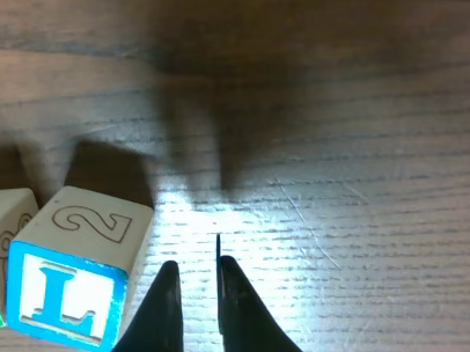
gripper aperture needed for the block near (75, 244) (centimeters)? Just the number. 3.0
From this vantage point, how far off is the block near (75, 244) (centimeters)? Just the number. 9.3
